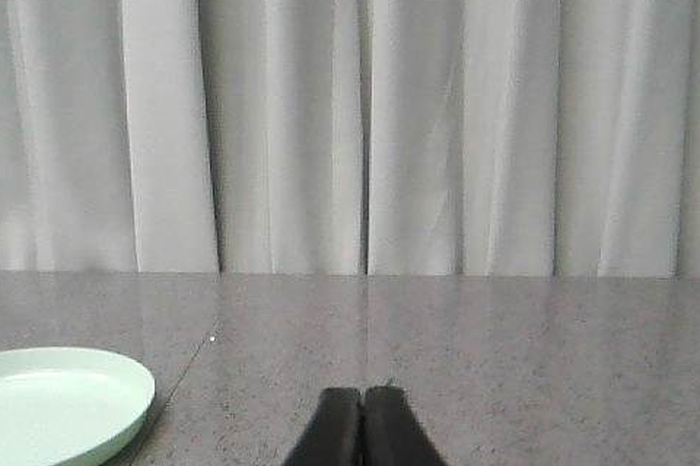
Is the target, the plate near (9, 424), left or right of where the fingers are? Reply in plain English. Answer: My answer: left.
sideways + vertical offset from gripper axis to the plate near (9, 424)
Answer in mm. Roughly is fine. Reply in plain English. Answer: Move 216 millimetres left and 190 millimetres down.
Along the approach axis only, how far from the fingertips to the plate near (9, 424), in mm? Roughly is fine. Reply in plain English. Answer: Something like 287 millimetres.
